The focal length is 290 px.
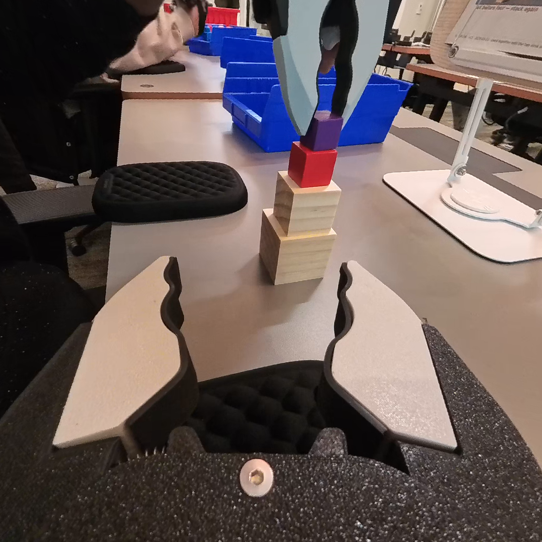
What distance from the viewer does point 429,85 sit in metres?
2.10

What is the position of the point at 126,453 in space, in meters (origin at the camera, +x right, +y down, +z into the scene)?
(-0.031, 0.039, 0.059)

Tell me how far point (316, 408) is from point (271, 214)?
0.530 ft

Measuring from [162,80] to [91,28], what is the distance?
67.0 centimetres

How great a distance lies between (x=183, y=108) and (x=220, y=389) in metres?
0.71

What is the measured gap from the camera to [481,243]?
34.3 centimetres

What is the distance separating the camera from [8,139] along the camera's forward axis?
0.89m

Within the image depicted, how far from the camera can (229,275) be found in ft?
0.88

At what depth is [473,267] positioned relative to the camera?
0.31 metres

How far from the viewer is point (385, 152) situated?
562 millimetres

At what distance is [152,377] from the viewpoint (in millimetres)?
69

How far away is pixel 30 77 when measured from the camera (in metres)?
0.28

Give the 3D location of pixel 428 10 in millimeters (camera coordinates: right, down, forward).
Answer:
(2558, -4245, 4961)

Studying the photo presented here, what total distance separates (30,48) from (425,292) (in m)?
0.43

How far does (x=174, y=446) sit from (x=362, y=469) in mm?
36

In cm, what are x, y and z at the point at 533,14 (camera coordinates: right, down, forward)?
(26.0, -25.5, 30.7)

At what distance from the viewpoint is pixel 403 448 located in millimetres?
58

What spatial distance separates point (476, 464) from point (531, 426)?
0.637 ft
